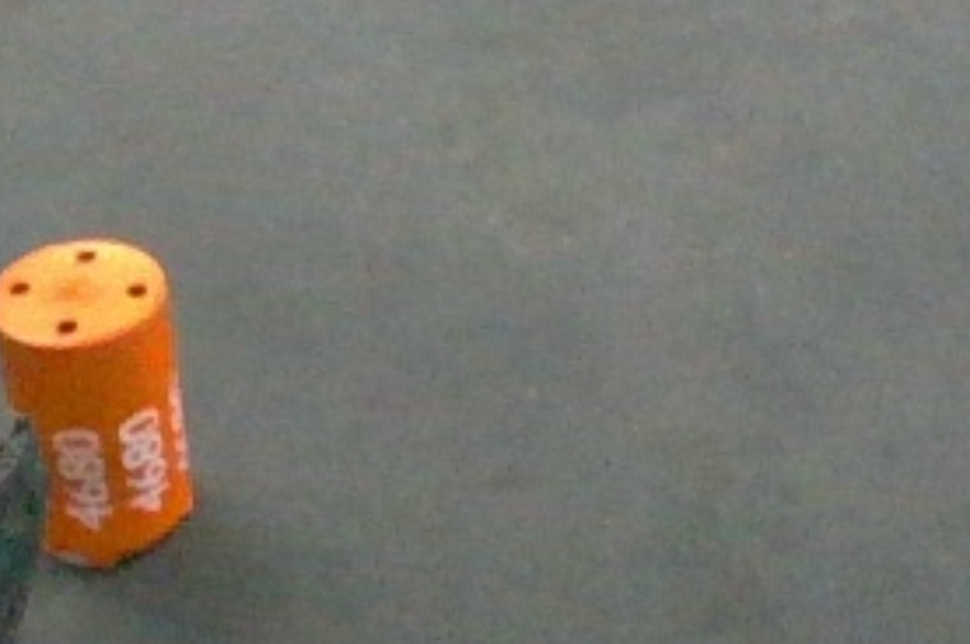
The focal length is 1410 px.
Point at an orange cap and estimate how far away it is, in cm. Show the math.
Position in the image: (92, 404)
Endpoints: (64, 244), (138, 554)
Apparent size = sqrt((138 - 64)^2 + (554 - 244)^2) = 319 px
Real size ≈ 8.7 cm
Depth = focal length * real size / apparent size = 1410 * 8.7 / 319 = 38.5 cm
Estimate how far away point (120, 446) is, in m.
0.364
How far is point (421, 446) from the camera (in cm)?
43.0
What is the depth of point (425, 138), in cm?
60.4
